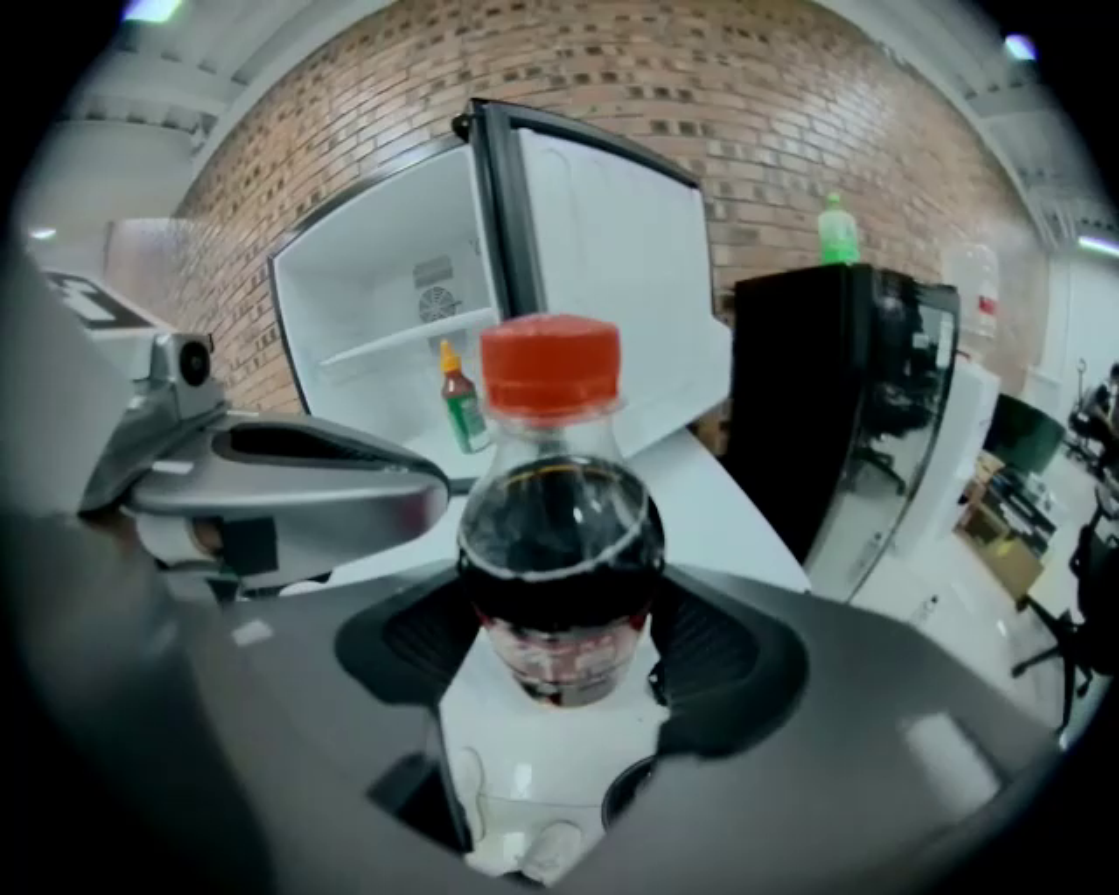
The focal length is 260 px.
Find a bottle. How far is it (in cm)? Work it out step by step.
Position in the image: (460, 395)
Edges: (441, 343), (478, 450)
Size in pixels = sqrt((478 - 441)^2 + (450 - 343)^2) = 113 px
Physical size ≈ 17.5 cm
Depth = focal length * physical size / size in pixels = 260 * 17.5 / 113 = 40.3 cm
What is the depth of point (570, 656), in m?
0.07
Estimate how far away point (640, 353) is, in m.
0.34
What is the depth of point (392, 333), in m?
0.48
